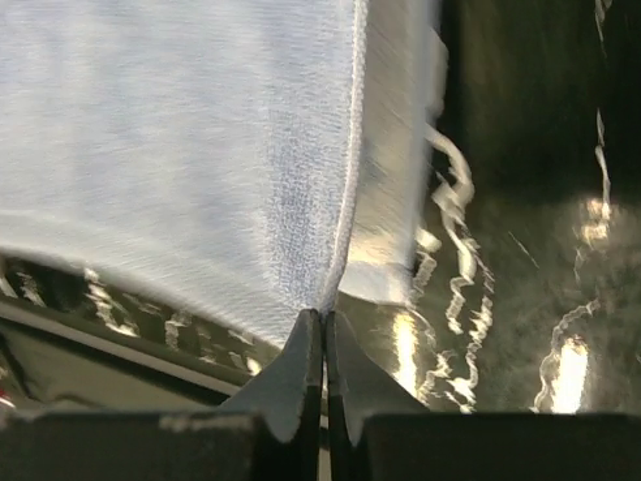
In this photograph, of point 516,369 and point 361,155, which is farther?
point 516,369

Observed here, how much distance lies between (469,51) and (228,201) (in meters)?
0.088

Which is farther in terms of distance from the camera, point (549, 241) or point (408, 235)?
point (408, 235)

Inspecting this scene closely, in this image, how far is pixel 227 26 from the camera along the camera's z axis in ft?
0.492

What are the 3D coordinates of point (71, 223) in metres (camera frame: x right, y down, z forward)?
(-0.108, -0.007, 0.222)

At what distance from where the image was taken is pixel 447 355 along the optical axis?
0.667 ft

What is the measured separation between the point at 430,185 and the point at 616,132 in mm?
56

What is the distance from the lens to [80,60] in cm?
17.7

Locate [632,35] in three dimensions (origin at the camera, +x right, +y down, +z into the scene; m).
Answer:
(0.076, -0.050, 0.123)

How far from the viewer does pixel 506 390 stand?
0.197 metres

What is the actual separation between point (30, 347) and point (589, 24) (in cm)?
43.3

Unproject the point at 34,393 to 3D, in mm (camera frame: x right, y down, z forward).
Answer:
(-255, 136, 452)

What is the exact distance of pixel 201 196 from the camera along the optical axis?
17.8 centimetres

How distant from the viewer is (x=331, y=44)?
140 millimetres

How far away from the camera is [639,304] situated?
15.5 cm

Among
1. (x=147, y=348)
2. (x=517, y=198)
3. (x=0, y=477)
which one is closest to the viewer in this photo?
(x=0, y=477)

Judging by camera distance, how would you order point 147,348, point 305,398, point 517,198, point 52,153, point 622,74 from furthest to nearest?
point 147,348
point 52,153
point 517,198
point 622,74
point 305,398

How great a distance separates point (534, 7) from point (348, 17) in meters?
0.048

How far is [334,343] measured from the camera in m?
0.113

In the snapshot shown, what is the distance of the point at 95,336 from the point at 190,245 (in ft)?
0.658

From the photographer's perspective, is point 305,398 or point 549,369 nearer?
point 305,398

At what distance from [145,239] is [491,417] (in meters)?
0.186

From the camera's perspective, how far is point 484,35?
0.140 metres
